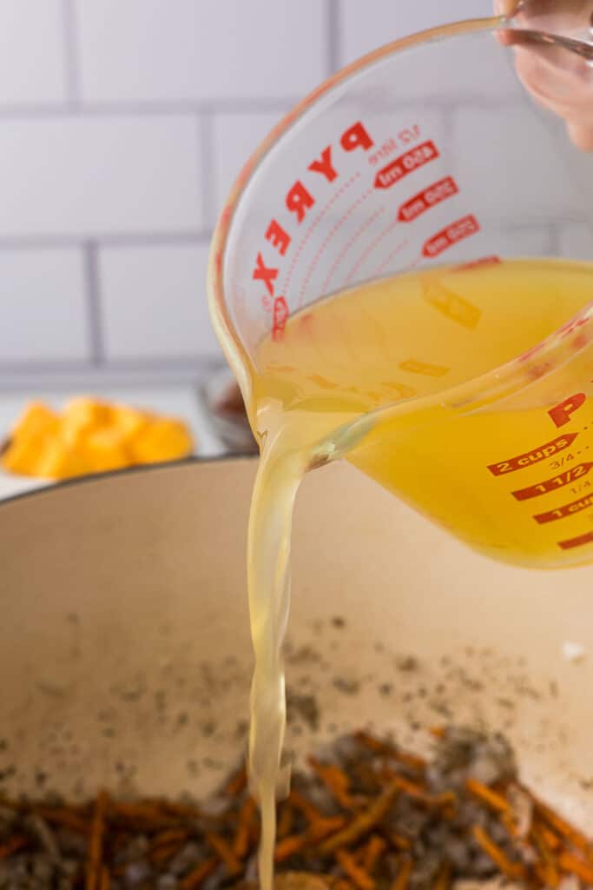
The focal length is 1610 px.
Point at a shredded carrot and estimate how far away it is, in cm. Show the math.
Pixel: (362, 821)
Edge pixels: (324, 853), (398, 790)
Apparent size = √((398 - 324)² + (853 - 790)²) = 97 px
Physical size ≈ 3.0 cm
Distance = focal length × physical size / apparent size = 1610 × 3.0 / 97 = 49.8 cm
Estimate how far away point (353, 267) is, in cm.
44.8
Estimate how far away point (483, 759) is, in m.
0.502
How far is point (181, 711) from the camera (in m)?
0.509
